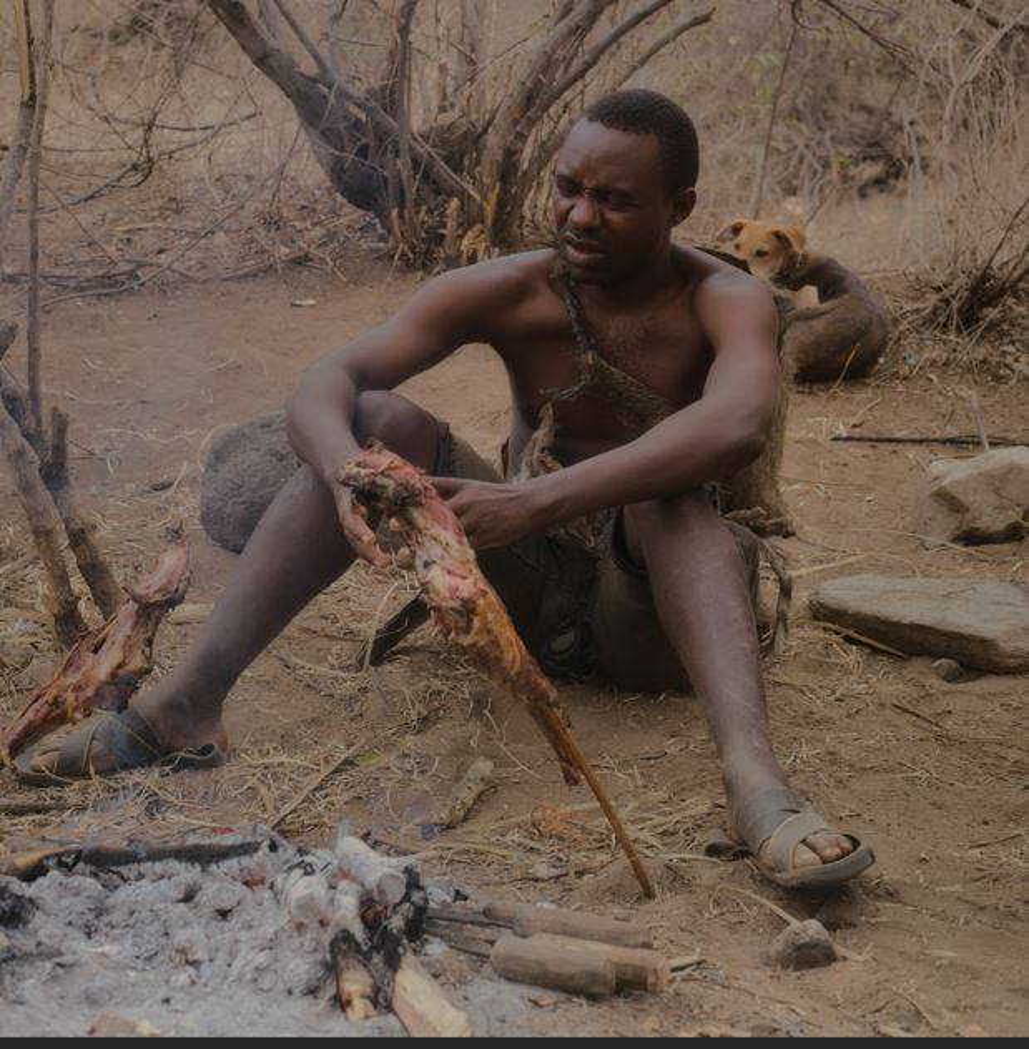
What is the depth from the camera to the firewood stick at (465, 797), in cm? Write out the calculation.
Edge pixels: (491, 759), (448, 829)
Physical size parallel to the image plane ≈ 16.3 cm
Size in the image = sqrt((491 - 448)^2 + (829 - 759)^2) = 82 px
Focal length ≈ 1450 px
Depth = focal length * physical size / size in the image = 1450 * 16.3 / 82 = 288.2 cm
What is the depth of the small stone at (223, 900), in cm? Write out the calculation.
Edge pixels: (196, 899), (243, 899)
Physical size parallel to the image plane ≈ 7.2 cm
Size in the image = 243 - 196 = 47 px
Depth = focal length * physical size / size in the image = 1450 * 7.2 / 47 = 222.1 cm
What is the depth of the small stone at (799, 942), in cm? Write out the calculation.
Edge pixels: (769, 952), (838, 952)
Physical size parallel to the image plane ≈ 10.5 cm
Size in the image = 838 - 769 = 69 px
Depth = focal length * physical size / size in the image = 1450 * 10.5 / 69 = 220.7 cm
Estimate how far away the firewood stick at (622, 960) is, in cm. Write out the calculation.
Edge pixels: (530, 940), (668, 962)
Physical size parallel to the image plane ≈ 19.9 cm
Size in the image = sqrt((668 - 530)^2 + (962 - 940)^2) = 140 px
Depth = focal length * physical size / size in the image = 1450 * 19.9 / 140 = 206.1 cm
